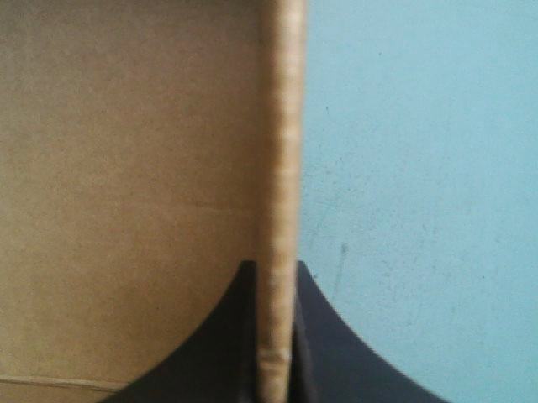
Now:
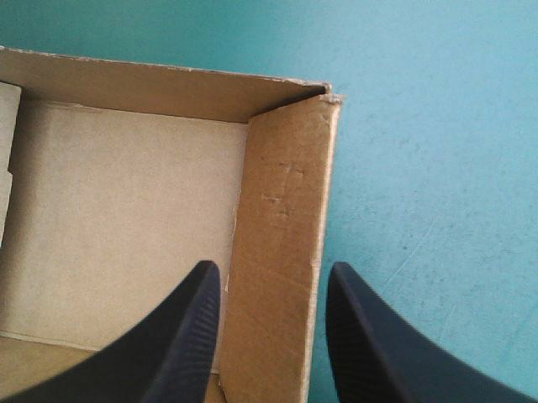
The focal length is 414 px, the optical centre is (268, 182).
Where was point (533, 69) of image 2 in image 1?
[315, 61]
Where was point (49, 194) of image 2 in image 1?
out of view
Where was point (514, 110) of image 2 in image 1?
[306, 86]
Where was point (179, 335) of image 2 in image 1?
on the gripper
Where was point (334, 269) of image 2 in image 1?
on the gripper
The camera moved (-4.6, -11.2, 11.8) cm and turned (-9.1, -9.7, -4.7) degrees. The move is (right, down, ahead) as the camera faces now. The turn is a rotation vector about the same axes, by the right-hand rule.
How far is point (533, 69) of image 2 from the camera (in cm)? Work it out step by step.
Same point in image 1: (315, 61)
Lens distortion: small
Without the rotation = (315, 61) rotated by (9.1, 9.7, 4.7) degrees = (407, -13)
Parallax in x = 407 − 533 = -126 px
Pixels from centre = 407 − 268 = 139 px
Depth = (focal length × move right − pixels from centre × move ahead) / parallax = (414 × (-4.6) − 139 × 11.8) / (-126) = (-1904.4 − 1640.2) / (-126) = -3544.6 / (-126) = 28.1 cm
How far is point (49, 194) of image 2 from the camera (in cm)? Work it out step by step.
Same point in image 1: out of view, so can't triangulate
Depth by eye ≈ 30.9 cm
